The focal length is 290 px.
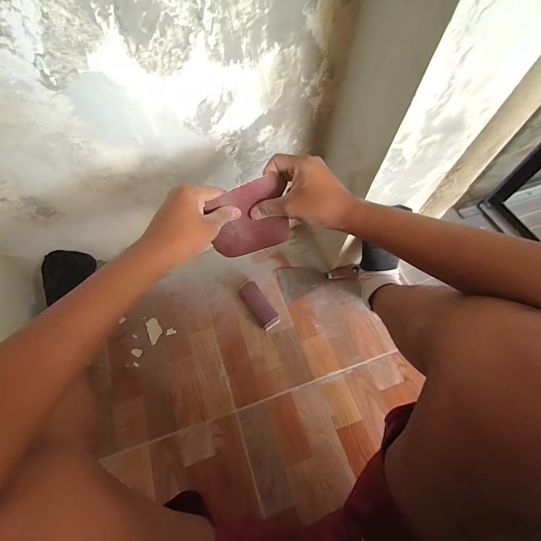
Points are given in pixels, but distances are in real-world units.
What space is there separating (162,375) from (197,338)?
100 millimetres

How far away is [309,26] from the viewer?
353 mm

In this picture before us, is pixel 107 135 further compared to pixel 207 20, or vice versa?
pixel 107 135

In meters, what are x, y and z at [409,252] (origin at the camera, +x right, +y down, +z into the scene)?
(0.145, -0.020, 0.315)

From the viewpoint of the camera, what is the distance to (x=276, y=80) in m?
0.400

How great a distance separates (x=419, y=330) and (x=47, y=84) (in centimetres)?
50.3

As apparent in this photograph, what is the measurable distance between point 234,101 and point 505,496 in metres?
0.485

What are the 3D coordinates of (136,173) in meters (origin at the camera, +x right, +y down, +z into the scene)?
(-0.219, -0.158, 0.452)

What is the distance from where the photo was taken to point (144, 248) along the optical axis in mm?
277

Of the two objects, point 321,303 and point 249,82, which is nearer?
point 249,82

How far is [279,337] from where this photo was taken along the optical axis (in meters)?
0.662

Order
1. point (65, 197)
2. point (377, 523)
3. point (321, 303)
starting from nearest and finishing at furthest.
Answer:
1. point (377, 523)
2. point (65, 197)
3. point (321, 303)

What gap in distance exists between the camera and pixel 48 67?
0.295 metres

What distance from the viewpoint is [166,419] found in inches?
22.70

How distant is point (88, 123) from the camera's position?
0.360m

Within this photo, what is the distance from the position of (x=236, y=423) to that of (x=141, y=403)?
196 mm

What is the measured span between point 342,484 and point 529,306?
0.473 m

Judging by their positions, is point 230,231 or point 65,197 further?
point 65,197

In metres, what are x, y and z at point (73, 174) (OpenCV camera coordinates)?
(-0.298, -0.146, 0.418)

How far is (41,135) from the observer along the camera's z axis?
1.157ft

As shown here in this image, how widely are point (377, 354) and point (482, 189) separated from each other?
586mm

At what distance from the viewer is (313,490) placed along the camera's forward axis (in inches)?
21.49

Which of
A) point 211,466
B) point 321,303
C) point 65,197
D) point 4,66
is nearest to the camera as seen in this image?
point 4,66
